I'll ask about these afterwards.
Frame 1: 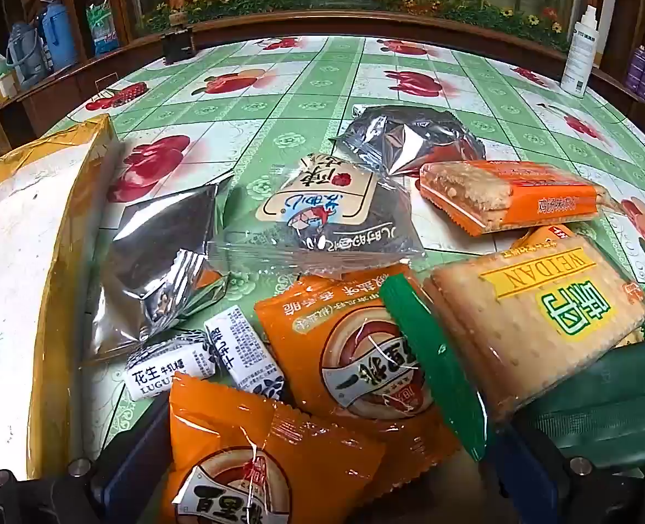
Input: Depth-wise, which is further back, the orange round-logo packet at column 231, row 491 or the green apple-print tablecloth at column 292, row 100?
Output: The green apple-print tablecloth.
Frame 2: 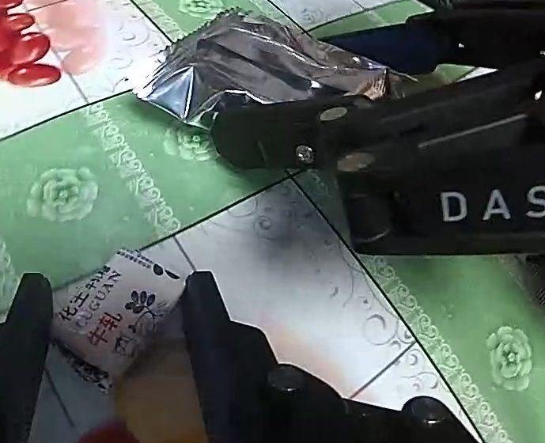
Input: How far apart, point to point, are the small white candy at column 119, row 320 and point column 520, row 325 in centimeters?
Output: 13.5 cm.
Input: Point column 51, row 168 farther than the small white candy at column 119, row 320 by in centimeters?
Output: 3.4 cm.
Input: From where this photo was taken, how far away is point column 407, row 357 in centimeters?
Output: 14.0 cm.
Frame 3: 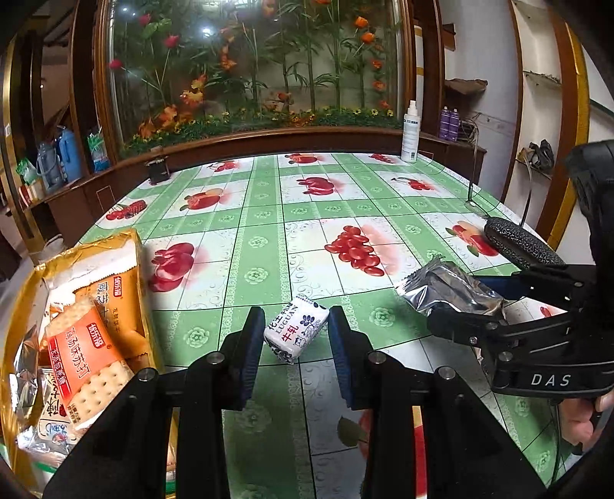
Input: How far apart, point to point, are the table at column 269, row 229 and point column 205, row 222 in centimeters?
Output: 10.1 cm.
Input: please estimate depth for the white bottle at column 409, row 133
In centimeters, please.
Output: 51.1 cm.
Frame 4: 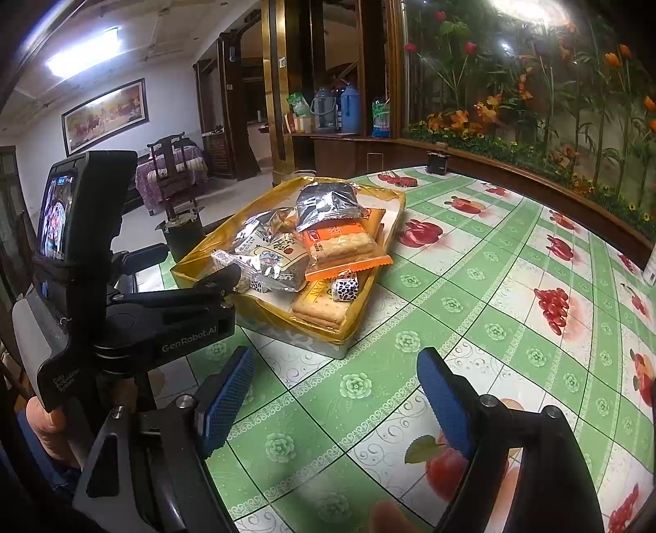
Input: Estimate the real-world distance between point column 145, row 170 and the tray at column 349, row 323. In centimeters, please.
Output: 337.3 cm.
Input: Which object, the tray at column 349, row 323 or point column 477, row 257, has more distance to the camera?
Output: Point column 477, row 257.
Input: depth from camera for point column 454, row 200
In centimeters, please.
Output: 44.6 cm.
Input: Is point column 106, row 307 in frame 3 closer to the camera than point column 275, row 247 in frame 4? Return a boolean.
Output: True
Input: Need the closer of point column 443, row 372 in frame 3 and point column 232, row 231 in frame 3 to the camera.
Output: Point column 443, row 372 in frame 3.
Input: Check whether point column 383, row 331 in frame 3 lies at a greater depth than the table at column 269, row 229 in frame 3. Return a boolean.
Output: False
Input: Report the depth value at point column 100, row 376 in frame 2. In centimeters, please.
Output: 11.1 cm.
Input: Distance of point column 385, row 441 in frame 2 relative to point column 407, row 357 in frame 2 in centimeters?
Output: 6.6 cm.
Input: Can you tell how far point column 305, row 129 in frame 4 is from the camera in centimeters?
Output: 172.0 cm.
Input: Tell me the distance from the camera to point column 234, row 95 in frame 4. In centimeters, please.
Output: 270.4 cm.
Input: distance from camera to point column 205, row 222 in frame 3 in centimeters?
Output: 32.2 cm.
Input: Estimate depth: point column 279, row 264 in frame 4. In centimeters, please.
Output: 20.9 cm.
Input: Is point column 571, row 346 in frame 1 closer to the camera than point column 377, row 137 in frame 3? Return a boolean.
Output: True
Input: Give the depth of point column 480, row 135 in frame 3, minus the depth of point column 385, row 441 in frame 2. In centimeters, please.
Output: 102.9 cm.
